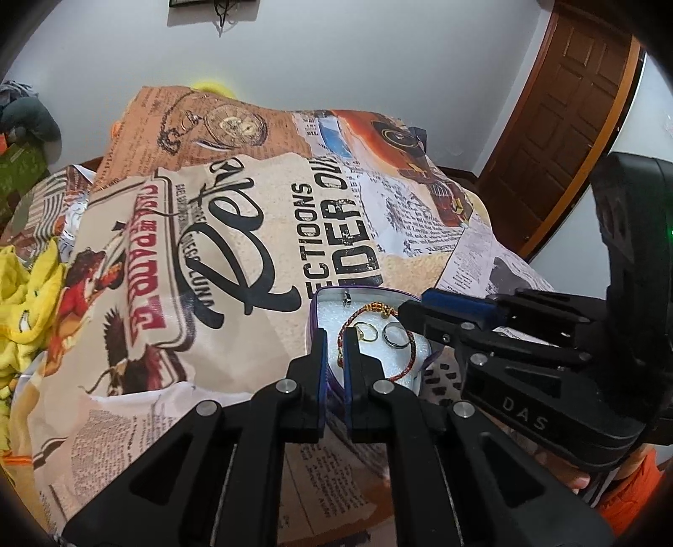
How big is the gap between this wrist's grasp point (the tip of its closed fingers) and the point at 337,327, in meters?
0.047

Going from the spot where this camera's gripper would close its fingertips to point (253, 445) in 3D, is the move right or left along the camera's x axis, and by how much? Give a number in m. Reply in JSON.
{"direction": "left", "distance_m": 0.021}

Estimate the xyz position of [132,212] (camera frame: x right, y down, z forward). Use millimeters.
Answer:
(-249, -72, 236)

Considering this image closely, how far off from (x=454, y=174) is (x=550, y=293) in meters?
2.167

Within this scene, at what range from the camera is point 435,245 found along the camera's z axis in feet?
0.961

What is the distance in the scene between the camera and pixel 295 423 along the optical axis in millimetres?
67

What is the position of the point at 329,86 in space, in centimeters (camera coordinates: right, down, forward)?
(-4.1, -96.7, 110.5)

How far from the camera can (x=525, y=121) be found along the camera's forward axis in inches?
51.45

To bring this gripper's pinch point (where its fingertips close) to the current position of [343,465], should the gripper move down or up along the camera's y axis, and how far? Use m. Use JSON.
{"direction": "down", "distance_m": 0.074}

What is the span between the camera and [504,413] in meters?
0.068

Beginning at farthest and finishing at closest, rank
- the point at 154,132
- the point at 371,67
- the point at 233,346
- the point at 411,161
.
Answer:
1. the point at 371,67
2. the point at 411,161
3. the point at 154,132
4. the point at 233,346

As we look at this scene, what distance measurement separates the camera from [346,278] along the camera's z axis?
0.231 meters

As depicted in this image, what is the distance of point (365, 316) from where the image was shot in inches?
7.40

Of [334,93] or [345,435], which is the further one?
[334,93]

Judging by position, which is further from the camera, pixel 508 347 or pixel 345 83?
pixel 345 83

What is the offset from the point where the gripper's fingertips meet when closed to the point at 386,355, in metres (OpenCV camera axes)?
(0.034, 0.022, 0.035)

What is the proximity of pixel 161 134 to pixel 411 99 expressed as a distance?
1466 millimetres

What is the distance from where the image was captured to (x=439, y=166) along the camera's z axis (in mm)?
1822

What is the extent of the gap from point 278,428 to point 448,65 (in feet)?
5.966

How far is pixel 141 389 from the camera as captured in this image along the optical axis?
0.112 m

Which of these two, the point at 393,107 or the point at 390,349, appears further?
the point at 393,107

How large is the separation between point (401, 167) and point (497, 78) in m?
1.683

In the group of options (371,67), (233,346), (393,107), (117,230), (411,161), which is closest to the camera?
(233,346)

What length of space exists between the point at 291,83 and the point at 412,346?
134.0 centimetres

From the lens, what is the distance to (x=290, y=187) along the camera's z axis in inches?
10.56

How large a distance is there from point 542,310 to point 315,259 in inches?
7.32

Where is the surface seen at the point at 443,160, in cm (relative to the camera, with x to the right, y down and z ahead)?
(84.7, -88.1, 178.9)
